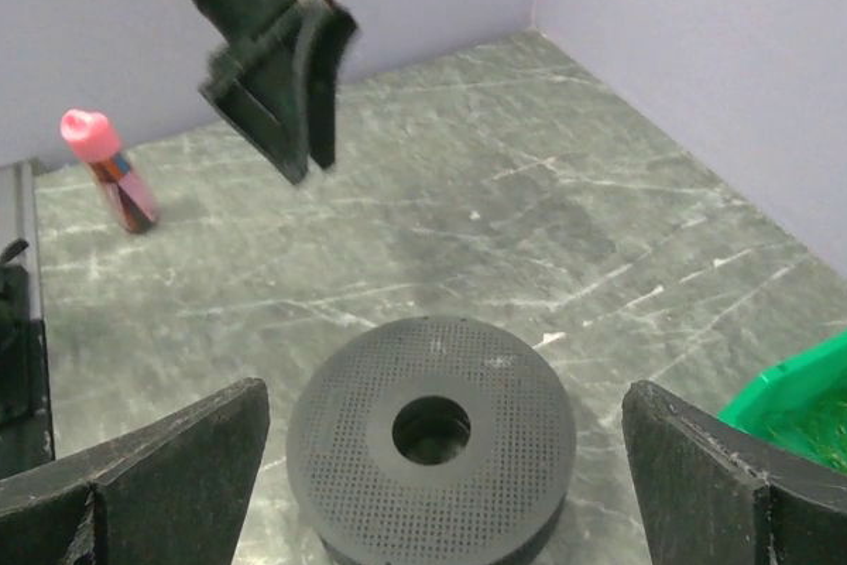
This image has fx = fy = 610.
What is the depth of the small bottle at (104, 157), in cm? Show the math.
Physical size ≈ 13.4 cm
Edges: (72, 108), (150, 226)
Size in pixels = √((150 - 72)² + (226 - 108)²) = 141 px
Distance = focal length × physical size / size in pixels = 610 × 13.4 / 141 = 58.0 cm
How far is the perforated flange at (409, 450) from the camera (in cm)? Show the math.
Physical size ≈ 19.5 cm
Edges: (294, 412), (562, 501)
Size in pixels = √((562 - 294)² + (501 - 412)²) = 282 px
Distance = focal length × physical size / size in pixels = 610 × 19.5 / 282 = 42.2 cm
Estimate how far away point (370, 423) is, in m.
0.429
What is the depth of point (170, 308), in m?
0.594
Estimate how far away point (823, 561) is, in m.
0.065
